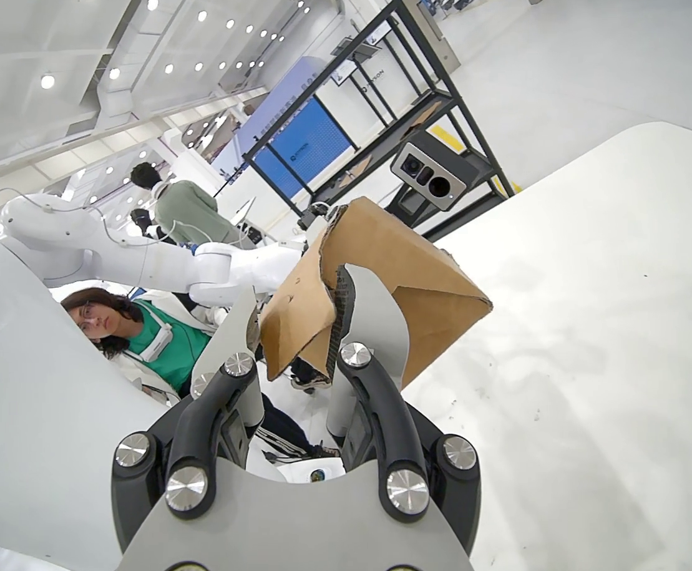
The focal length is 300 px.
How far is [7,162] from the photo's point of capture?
107.13 inches

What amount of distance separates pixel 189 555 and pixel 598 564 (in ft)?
1.088

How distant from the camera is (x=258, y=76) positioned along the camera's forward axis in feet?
17.433

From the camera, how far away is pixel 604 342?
335mm

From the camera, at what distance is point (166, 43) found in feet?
12.169

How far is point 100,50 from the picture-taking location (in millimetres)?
3009

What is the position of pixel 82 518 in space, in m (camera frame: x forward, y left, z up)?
(0.252, 0.266, -0.236)

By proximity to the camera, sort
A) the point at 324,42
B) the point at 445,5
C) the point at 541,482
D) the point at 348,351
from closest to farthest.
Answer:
the point at 348,351 < the point at 541,482 < the point at 445,5 < the point at 324,42

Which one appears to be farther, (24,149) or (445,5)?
(445,5)

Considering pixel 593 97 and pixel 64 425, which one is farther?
pixel 593 97

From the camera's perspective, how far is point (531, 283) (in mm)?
443

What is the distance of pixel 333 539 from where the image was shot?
2.06 inches

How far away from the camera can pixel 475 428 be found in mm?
359

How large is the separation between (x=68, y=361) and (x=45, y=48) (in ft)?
13.803

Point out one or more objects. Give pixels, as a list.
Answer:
- black metal rack (456, 97)

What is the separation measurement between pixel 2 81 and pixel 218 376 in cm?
437.7

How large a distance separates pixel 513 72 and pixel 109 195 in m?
5.696

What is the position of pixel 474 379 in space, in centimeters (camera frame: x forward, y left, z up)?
(40.3, -15.8, -12.4)
